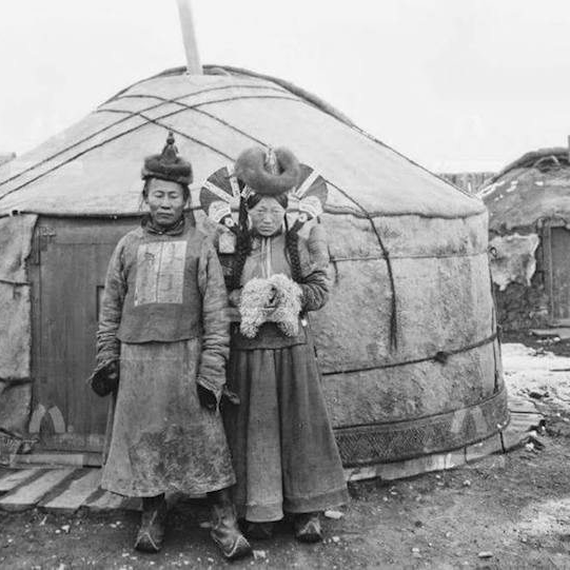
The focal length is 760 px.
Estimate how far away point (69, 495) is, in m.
3.600
